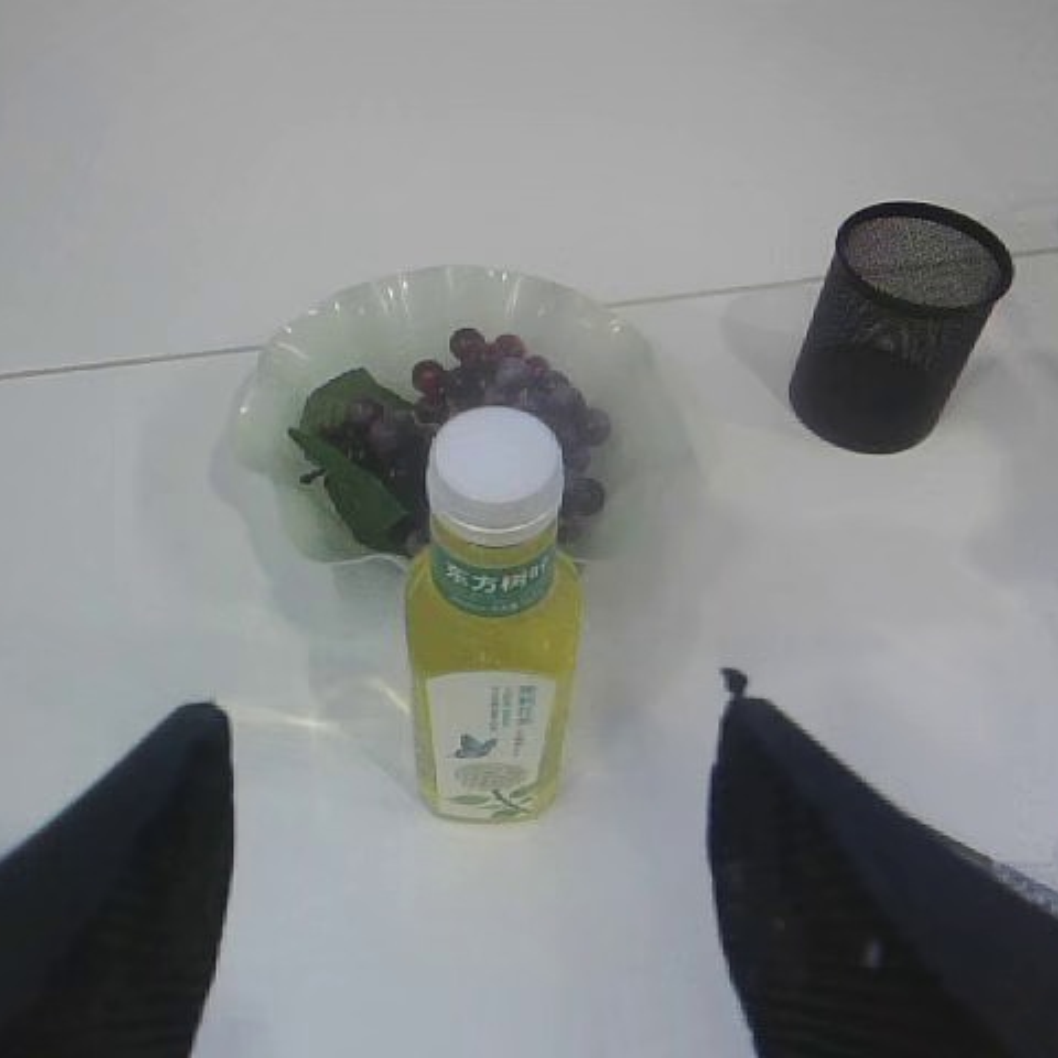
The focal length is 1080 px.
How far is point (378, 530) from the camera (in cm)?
50.6
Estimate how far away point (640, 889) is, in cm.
43.7
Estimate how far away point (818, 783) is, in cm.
9.8
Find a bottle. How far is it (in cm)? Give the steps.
Location: (490, 589)
Opposite edges: (406, 613), (578, 613)
Span in pixels = 578 - 406 = 172 px
True span ~ 5.7 cm
Distance = focal length * true span / span in pixels = 1080 * 5.7 / 172 = 35.8 cm
